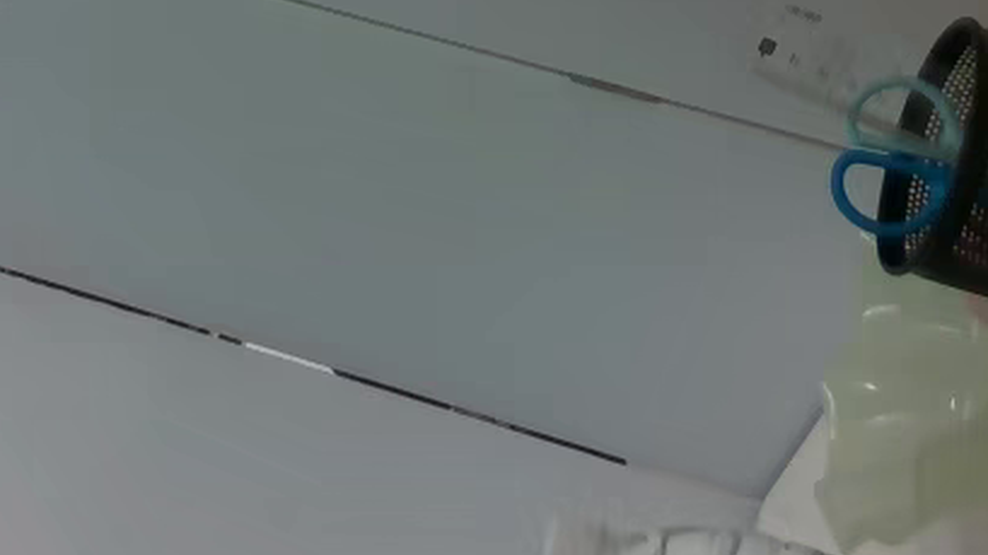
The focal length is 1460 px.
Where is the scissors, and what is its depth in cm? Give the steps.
Location: (892, 150)
Edge pixels: (875, 235), (917, 81)
Size in pixels = sqrt((917 - 875)^2 + (235 - 81)^2) = 160 px
Physical size: about 5.3 cm
Depth = focal length * physical size / size in pixels = 1460 * 5.3 / 160 = 48.4 cm
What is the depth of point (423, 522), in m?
1.031
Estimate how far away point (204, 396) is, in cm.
107.8
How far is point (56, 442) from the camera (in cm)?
105.0
